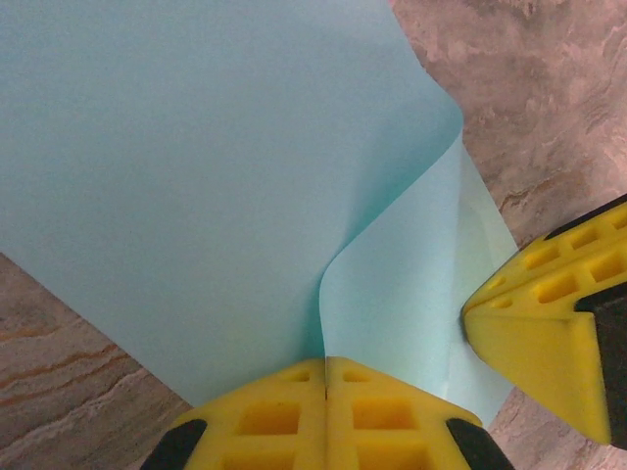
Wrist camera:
The surface at (458,147) and the surface at (300,86) are 52 mm apart.
The surface at (416,122) sits 104 mm from the camera.
In this image, the depth of the surface at (458,147) is roughly 112 mm.
The camera is separated from the surface at (165,131) by 74 mm.
